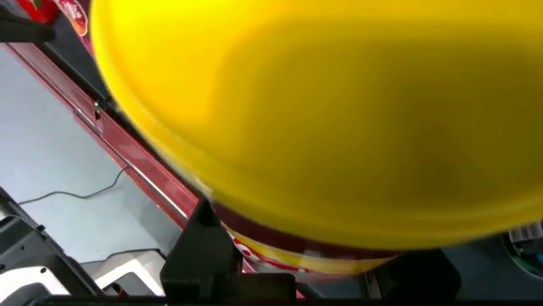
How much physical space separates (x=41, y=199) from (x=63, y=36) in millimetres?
1132

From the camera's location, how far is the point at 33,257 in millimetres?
402

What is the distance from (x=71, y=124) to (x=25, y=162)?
0.813 ft

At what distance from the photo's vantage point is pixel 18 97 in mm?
1346

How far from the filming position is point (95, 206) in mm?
1177

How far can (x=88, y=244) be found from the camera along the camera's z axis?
1132 millimetres

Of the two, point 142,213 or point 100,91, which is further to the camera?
point 142,213

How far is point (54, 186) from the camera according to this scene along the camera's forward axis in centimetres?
120.1

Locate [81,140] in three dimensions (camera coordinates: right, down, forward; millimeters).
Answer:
(-869, -62, 1269)

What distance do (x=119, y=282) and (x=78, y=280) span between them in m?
0.574

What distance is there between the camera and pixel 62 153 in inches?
49.21

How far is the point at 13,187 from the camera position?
1201mm

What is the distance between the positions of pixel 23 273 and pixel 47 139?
114.4 cm

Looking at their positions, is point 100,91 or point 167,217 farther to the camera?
point 167,217

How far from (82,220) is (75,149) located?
1.083 ft

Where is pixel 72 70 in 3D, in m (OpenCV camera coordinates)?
(-0.261, -0.111, 0.364)

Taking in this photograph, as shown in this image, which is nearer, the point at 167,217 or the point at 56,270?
the point at 56,270

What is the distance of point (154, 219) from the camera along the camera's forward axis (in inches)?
45.30

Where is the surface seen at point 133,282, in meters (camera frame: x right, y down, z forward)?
(-0.441, 0.414, 0.894)

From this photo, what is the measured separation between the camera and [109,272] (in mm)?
899

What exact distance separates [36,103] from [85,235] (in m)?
0.713
